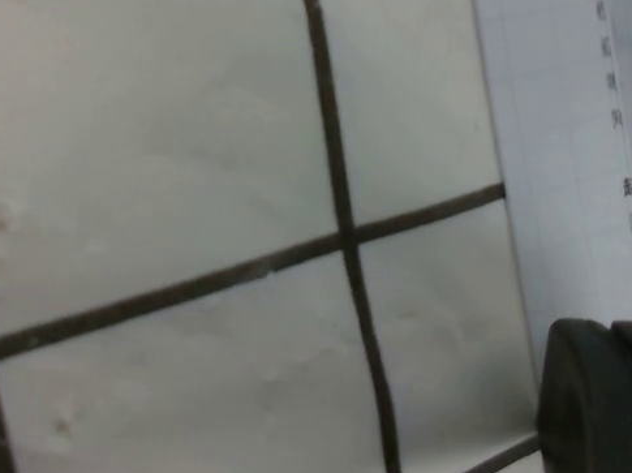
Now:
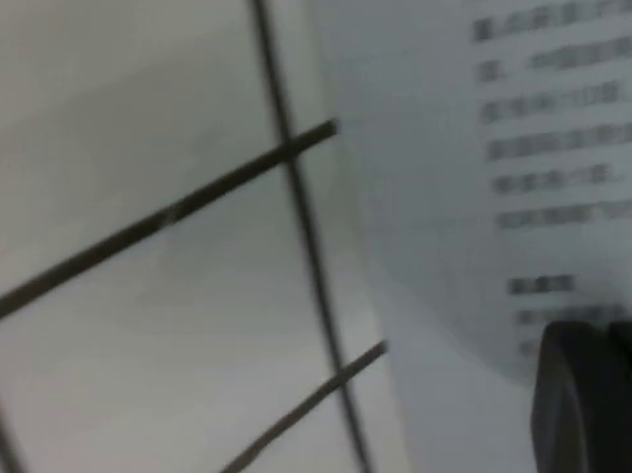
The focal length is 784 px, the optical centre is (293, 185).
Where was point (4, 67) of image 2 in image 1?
out of view
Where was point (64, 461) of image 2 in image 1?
[552, 151]
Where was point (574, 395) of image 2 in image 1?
on the gripper
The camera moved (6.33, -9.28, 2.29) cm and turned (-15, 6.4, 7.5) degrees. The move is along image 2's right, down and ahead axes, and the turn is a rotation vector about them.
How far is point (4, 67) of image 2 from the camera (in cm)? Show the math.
In image 1: out of view, so can't triangulate
Estimated depth ~ 10.9 cm
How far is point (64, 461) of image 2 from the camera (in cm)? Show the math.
In image 1: (552, 151)
Lens distortion: small
Corrected for the turn = (552, 151) rotated by (15, -6.4, -7.5) degrees = (448, -87)
Parallax in y = -87 - 461 = -548 px
Pixels from centre = -87 - 185 = -272 px
Depth = (focal length * move down - pixels from centre * move ahead) / parallax = (784 * (-9.28) - (-272) * 2.29) / (-548) = (-7275.52 - (-622.88)) / (-548) = -6652.64 / (-548) = 12.1 cm
